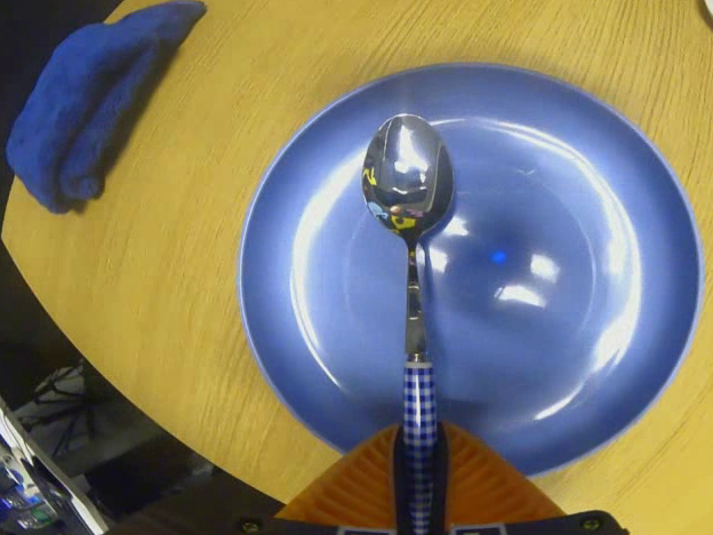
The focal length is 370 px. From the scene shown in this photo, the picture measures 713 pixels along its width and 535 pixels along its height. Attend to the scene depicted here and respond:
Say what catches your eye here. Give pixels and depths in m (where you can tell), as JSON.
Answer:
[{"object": "spoon", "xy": [410, 186], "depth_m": 0.147}, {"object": "blue plate", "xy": [598, 198], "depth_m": 0.140}, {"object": "blue cloth", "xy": [83, 101]}, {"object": "bench", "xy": [175, 232], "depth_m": 0.220}]

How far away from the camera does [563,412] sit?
142mm

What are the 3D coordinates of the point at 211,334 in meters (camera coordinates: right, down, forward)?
(-0.088, 0.044, 0.211)

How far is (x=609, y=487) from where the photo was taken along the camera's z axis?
141 mm

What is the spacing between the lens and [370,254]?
0.17 m

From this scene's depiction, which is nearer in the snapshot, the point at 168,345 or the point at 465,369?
the point at 465,369

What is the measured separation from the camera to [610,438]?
0.394 feet

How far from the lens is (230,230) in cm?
20.6

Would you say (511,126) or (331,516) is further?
(511,126)

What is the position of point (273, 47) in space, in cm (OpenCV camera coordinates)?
(-6.2, -16.4, 20.2)

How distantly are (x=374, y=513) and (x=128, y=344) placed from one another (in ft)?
0.78

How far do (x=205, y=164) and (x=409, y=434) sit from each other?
204 millimetres

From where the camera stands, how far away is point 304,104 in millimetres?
193

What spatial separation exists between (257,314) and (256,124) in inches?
5.00

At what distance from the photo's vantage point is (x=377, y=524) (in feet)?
0.23

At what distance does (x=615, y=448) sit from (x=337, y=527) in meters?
0.17

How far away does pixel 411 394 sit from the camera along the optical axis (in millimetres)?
126
